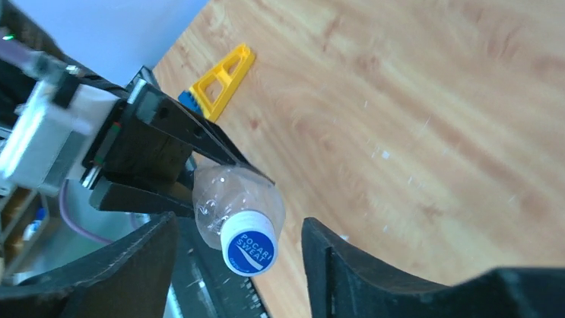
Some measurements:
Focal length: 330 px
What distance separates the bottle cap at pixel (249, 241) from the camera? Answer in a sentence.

It's 16.9 centimeters away.

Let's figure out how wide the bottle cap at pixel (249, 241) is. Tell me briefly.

2.8 centimeters wide.

